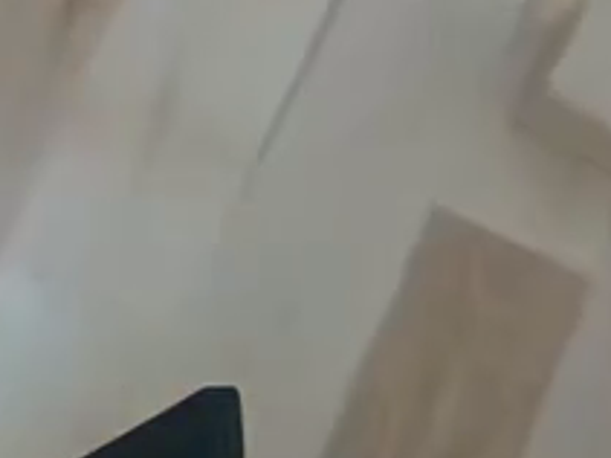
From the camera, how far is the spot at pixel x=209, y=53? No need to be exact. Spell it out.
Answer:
two hundred thirty millimetres
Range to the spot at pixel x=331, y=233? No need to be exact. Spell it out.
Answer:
two hundred thirty millimetres
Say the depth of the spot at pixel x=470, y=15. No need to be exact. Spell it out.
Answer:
two hundred thirty-eight millimetres
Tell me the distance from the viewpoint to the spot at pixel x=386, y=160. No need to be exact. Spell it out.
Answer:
two hundred thirty-two millimetres
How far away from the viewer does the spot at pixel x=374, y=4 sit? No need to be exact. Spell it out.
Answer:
two hundred thirty-five millimetres
